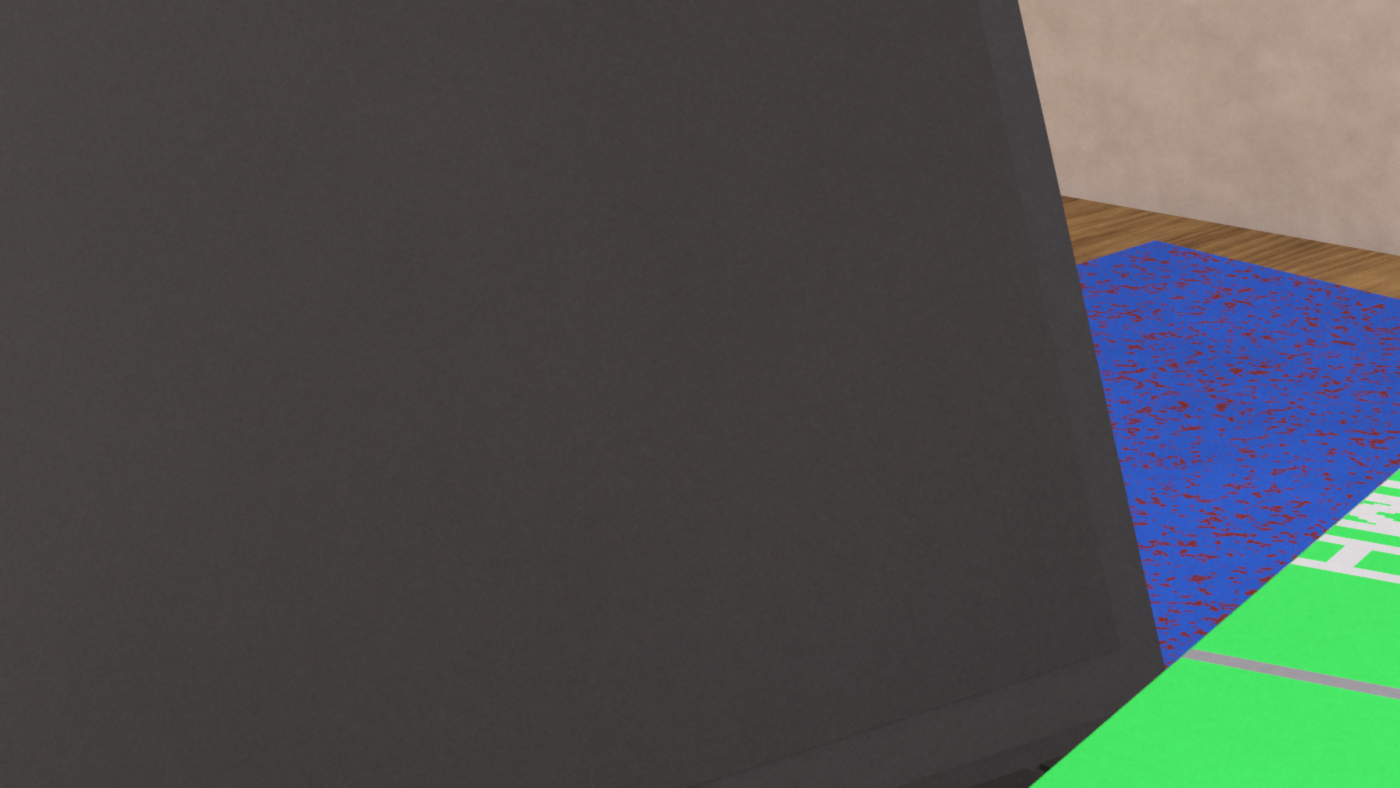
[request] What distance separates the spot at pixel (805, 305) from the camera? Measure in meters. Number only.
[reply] 0.666
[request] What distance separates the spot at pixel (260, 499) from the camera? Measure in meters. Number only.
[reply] 0.599
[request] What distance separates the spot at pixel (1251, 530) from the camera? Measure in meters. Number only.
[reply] 0.819
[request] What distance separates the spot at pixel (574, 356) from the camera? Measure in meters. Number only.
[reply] 0.637
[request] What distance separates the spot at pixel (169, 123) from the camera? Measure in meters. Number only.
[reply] 0.597
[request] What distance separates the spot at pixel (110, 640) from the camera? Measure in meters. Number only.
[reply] 0.582
